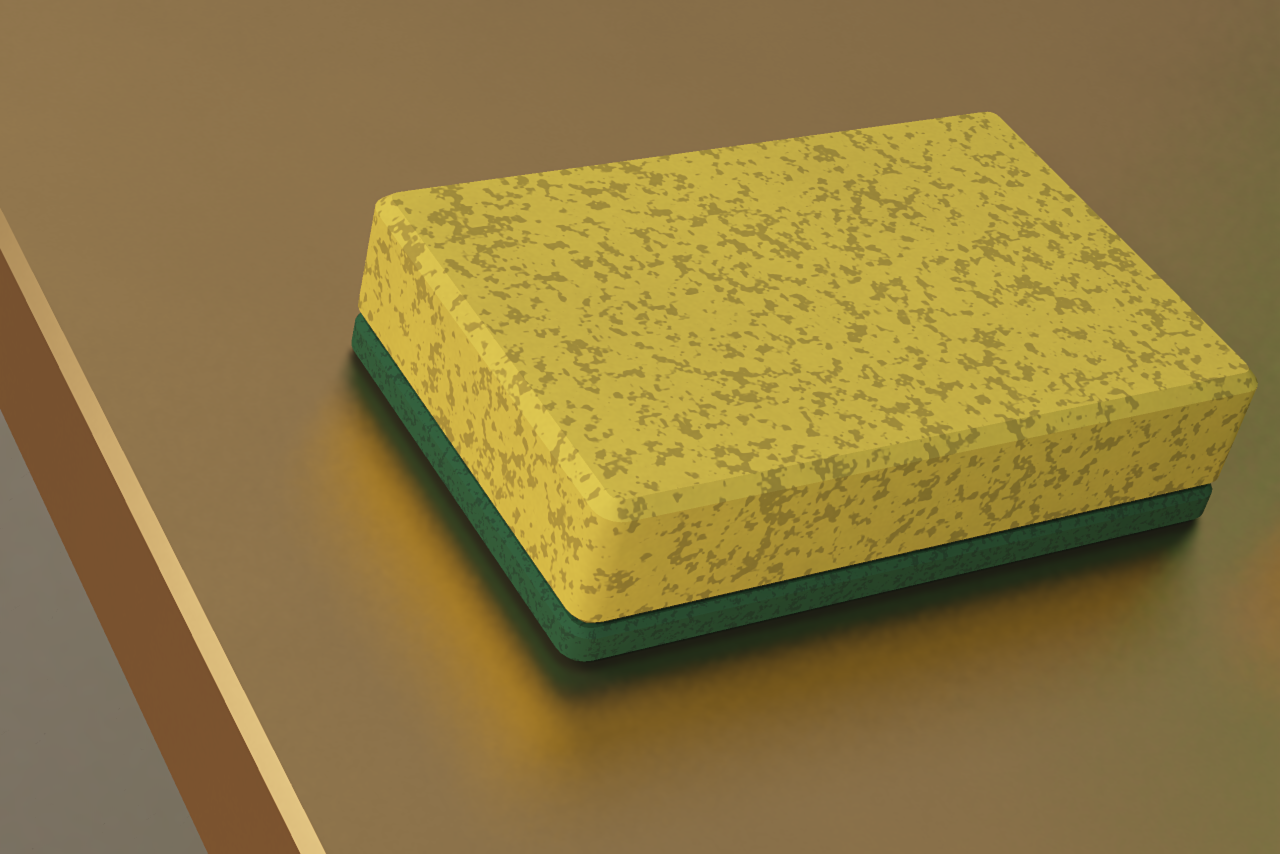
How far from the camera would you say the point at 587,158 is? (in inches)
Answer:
18.2 in from the camera.
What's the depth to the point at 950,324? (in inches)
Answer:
Roughly 15.7 in.
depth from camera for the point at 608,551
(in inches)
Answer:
14.1 in.
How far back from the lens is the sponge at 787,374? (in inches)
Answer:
The camera is 15.0 in from the sponge at 787,374.
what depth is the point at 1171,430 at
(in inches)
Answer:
Around 15.8 in.
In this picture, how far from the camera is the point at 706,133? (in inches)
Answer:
Looks like 18.8 in.
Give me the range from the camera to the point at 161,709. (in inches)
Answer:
Roughly 14.9 in.
